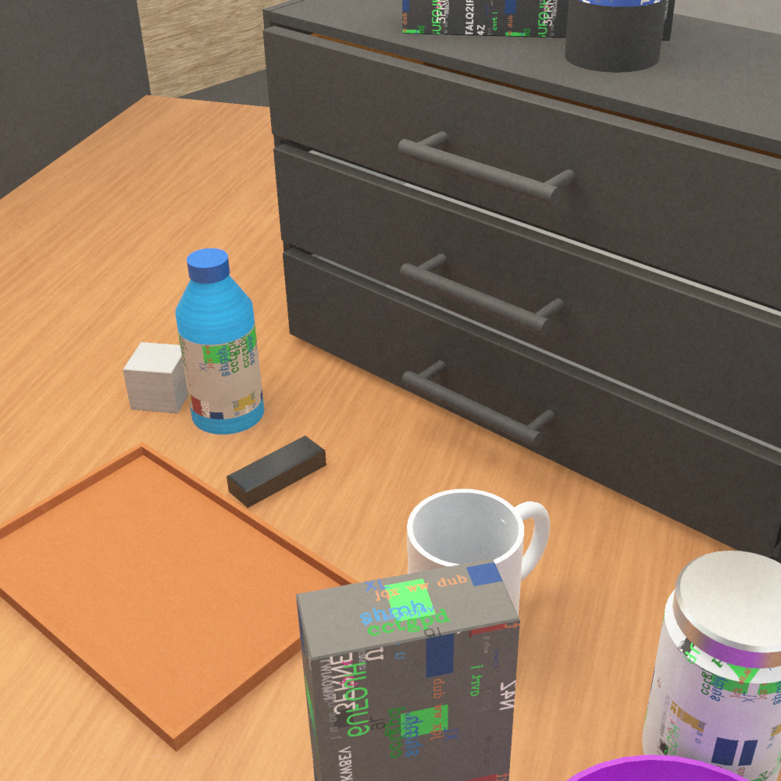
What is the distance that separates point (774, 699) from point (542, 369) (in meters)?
0.302

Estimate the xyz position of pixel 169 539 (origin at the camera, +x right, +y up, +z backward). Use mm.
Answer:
(-152, -102, -741)

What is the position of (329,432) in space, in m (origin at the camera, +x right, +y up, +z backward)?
(-0.048, -0.033, -0.841)

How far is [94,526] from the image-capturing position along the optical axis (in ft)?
2.473

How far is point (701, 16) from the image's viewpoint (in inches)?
169.09

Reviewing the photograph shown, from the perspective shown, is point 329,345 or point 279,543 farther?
point 329,345

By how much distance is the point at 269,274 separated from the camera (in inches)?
41.29

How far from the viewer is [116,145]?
1321mm

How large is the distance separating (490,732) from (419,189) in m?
0.579

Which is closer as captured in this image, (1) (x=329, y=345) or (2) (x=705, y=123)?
(2) (x=705, y=123)

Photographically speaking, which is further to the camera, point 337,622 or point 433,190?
point 433,190

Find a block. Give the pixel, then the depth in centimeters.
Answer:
[156,378], 84.7 centimeters

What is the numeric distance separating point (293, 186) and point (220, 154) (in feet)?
1.572

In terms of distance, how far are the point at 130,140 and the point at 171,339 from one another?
0.476 meters

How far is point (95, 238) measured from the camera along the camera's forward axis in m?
1.119

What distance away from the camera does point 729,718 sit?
52.0 cm

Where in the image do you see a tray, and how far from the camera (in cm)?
(160, 589), 70.2 cm

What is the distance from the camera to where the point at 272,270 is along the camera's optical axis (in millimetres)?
1055

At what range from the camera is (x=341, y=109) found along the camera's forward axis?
2.535 feet
